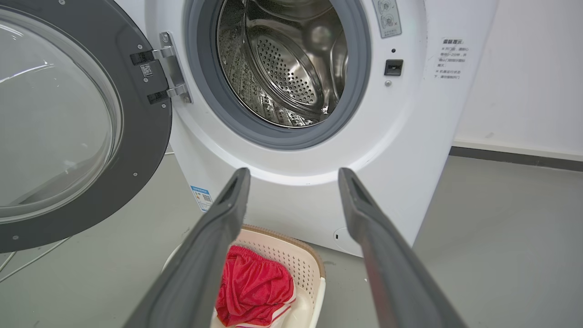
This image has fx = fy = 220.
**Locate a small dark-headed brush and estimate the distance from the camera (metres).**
I can't see the small dark-headed brush here.

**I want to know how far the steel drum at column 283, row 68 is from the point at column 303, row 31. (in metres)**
I'd say 0.133 m.

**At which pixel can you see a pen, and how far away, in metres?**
I can't find the pen in this picture.

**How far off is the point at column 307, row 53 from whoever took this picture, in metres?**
About 0.719 m.

